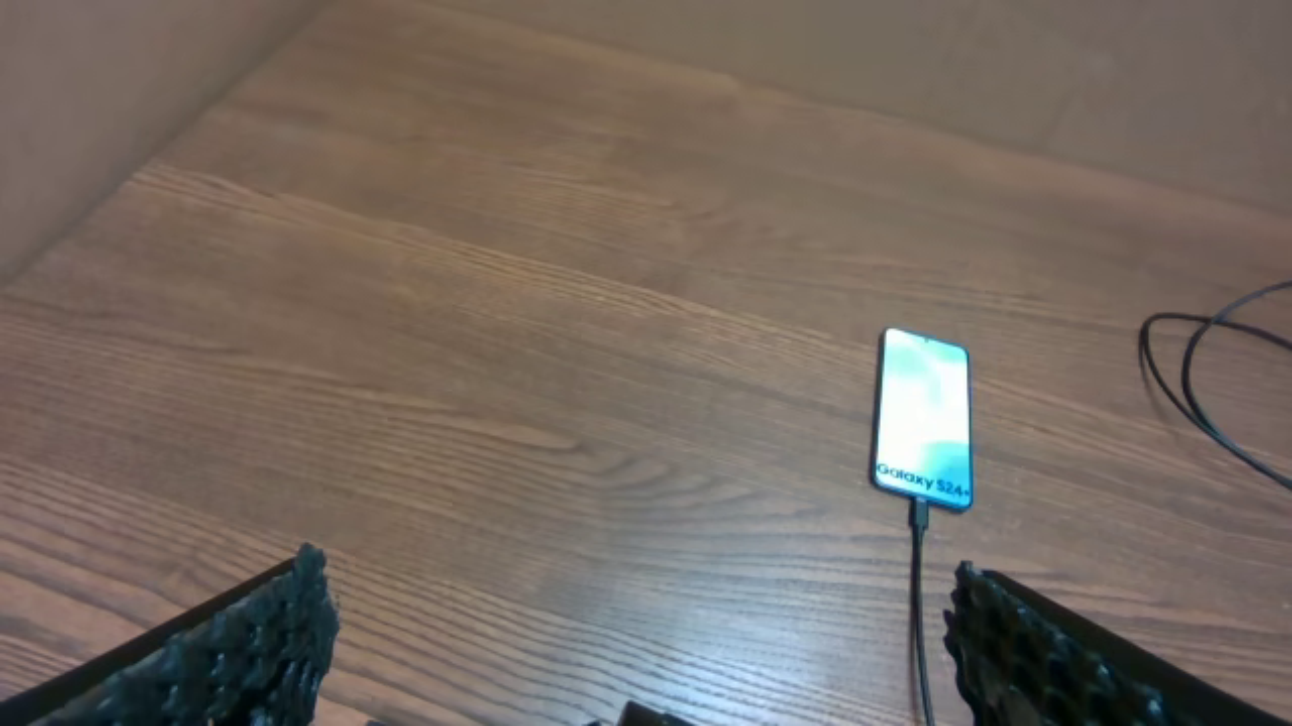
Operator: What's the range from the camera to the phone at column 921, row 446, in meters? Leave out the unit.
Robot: 0.507
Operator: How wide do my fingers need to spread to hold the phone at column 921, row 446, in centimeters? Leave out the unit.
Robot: 7.8
